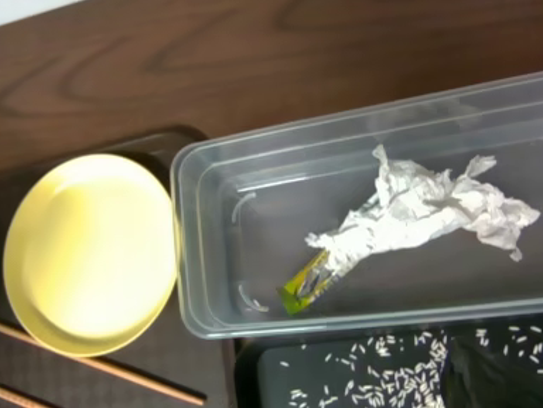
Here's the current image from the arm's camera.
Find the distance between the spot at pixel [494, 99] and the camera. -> 32.3 cm
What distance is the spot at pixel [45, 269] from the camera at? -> 42.4 cm
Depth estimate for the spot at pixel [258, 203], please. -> 40.1 cm
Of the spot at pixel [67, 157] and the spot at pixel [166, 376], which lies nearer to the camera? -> the spot at pixel [166, 376]
